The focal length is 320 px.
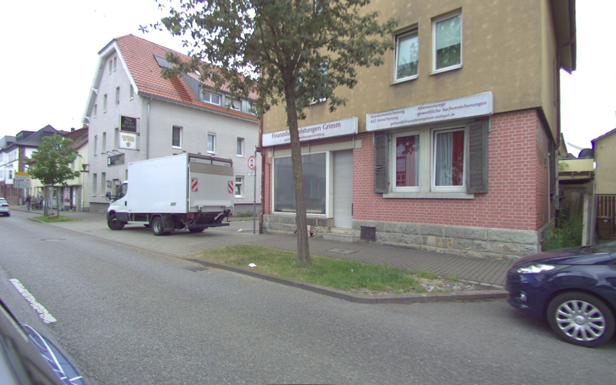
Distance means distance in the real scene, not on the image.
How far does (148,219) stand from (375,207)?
9.16m

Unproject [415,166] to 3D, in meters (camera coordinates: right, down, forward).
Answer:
(3.28, -0.69, 9.36)

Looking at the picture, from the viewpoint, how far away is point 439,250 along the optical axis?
329 inches

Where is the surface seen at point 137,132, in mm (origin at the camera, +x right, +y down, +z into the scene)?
(-10990, -3842, 21263)

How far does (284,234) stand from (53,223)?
15910 mm

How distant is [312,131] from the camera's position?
11.0m

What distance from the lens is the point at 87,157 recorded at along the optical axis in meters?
31.6

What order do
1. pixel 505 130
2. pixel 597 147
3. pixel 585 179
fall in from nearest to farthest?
pixel 505 130 < pixel 585 179 < pixel 597 147

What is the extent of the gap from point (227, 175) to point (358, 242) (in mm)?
5969

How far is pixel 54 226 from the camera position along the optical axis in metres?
18.0

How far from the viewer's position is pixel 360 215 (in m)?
10.0

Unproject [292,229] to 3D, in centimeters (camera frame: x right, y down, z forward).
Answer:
(-39, 136, 1181)

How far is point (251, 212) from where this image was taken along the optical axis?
27986 mm

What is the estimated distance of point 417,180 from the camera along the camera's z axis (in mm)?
9293

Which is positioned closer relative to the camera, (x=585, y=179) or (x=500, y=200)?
(x=500, y=200)

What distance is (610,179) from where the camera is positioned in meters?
18.3

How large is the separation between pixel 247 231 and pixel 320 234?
6.12 metres

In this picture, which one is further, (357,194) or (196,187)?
(196,187)

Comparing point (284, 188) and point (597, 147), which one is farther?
point (597, 147)

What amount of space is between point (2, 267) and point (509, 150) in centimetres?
1157

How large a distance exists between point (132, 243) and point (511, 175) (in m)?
11.6

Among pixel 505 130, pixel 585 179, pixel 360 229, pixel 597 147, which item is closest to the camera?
pixel 505 130

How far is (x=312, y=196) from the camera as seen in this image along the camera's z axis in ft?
37.7
